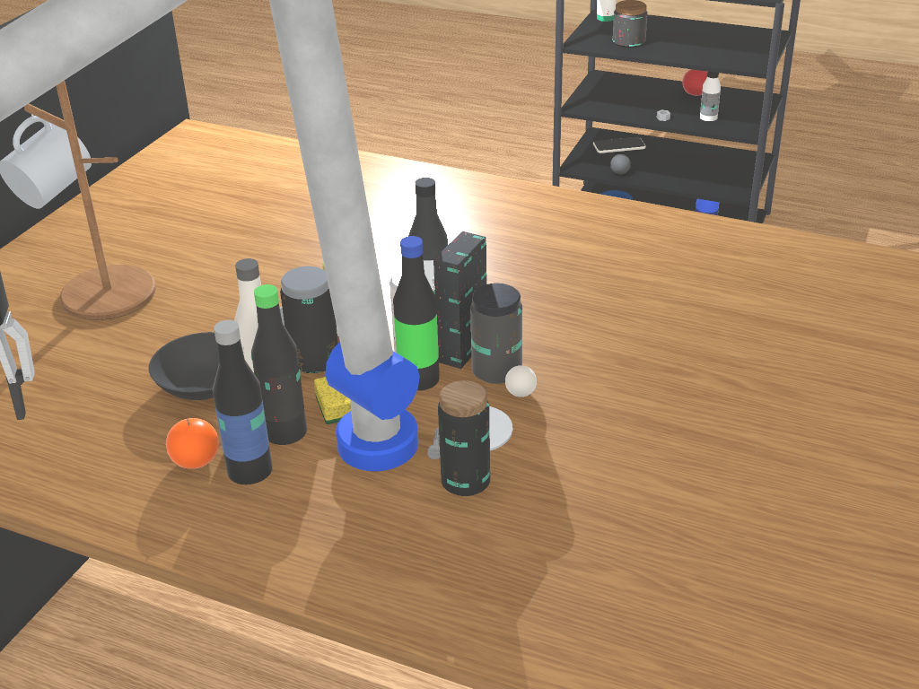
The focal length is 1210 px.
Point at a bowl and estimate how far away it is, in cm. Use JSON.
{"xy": [187, 366], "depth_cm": 179.6}
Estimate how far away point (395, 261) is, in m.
2.04
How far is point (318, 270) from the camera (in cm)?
174.6
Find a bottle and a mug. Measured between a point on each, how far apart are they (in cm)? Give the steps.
Bottle: at (240, 410), depth ≈ 152.2 cm
Mug: at (40, 163), depth ≈ 184.9 cm
Offset in the image plane ≈ 51.0 cm
Depth offset = 184.9 − 152.2 = 32.7 cm
Distance = √(offset in the image plane² + depth offset²) = √(51.0² + 32.7²) = 60.6 cm
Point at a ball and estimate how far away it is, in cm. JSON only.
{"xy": [520, 380], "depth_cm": 170.1}
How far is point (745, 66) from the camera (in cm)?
313.6
